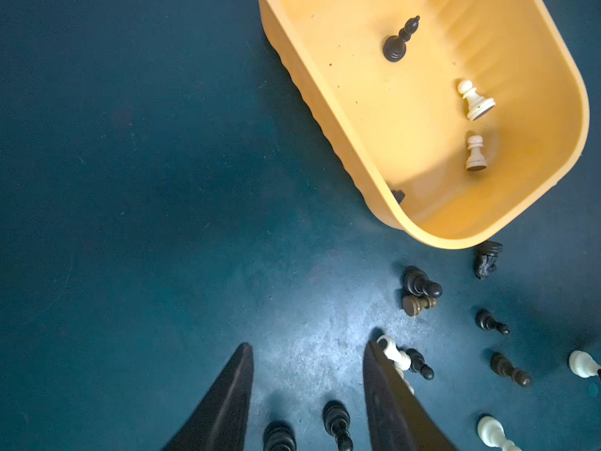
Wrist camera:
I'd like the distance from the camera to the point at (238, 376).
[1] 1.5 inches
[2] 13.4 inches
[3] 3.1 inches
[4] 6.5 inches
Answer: [3] 3.1 inches
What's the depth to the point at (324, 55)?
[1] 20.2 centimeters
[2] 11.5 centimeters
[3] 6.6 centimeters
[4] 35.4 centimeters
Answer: [1] 20.2 centimeters
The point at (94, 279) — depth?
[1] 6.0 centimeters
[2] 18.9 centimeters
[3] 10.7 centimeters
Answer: [2] 18.9 centimeters
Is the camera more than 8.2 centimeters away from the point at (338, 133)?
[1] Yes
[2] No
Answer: [1] Yes
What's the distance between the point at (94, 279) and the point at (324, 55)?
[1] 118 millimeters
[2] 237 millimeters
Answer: [2] 237 millimeters
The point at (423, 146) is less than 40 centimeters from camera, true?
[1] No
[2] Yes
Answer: [2] Yes
